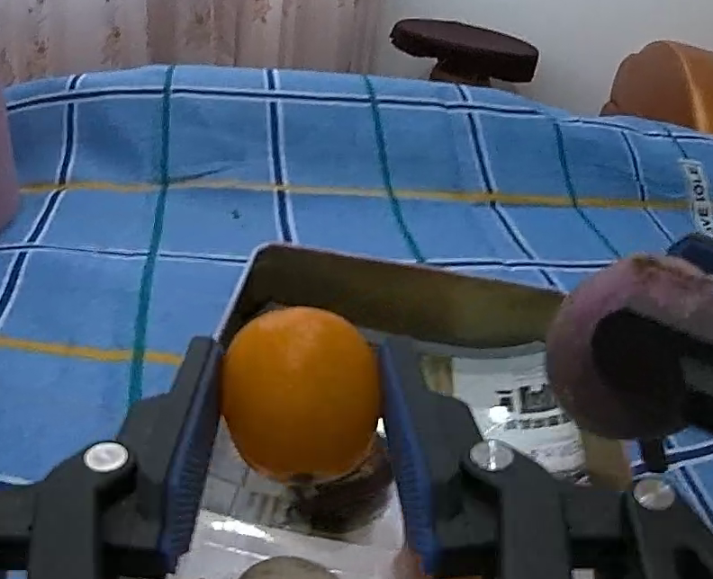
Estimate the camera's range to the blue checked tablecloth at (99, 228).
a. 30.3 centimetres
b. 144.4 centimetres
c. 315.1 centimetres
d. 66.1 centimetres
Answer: a
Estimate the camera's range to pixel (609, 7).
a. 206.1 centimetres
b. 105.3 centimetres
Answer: a
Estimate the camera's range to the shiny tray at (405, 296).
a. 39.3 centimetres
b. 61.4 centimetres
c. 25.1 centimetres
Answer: c
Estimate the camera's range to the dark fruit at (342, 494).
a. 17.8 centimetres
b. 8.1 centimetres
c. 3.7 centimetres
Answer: a
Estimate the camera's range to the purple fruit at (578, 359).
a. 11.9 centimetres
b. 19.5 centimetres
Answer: a
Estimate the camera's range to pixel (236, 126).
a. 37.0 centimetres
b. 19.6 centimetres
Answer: a
